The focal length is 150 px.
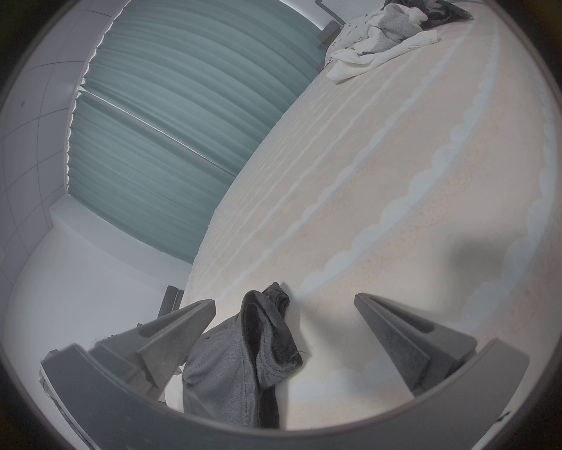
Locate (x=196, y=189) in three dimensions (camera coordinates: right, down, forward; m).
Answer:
(-0.934, -0.406, 1.520)

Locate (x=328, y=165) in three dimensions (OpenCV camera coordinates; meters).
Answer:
(0.061, -0.078, 0.181)

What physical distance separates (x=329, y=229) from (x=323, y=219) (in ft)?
0.054

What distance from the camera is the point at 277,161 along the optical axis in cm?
38.8

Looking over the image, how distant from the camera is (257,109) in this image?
3.814 ft

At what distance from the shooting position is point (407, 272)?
0.222ft

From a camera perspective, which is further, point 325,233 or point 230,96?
point 230,96

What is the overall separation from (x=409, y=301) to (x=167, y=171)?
74.97 inches

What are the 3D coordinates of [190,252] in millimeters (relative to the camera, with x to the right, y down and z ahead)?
(-1340, 389, 2039)

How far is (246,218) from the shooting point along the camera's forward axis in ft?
1.163

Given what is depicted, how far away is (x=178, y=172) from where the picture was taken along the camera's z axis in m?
1.367

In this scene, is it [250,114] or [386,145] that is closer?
[386,145]

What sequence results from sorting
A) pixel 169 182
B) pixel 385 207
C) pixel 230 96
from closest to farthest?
pixel 385 207 < pixel 230 96 < pixel 169 182

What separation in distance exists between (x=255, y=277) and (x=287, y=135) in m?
0.449

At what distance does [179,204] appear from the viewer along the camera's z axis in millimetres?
1578

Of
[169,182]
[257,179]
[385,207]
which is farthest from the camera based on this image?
[169,182]

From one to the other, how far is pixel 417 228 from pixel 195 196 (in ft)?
6.086

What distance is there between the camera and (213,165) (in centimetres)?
140.8

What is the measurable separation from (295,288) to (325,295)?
0.116ft

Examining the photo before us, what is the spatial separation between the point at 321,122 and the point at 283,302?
12.92 inches

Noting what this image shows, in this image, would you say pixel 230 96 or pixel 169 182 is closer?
pixel 230 96

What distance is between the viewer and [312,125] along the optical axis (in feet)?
1.007

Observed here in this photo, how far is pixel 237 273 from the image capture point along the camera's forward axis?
253 mm
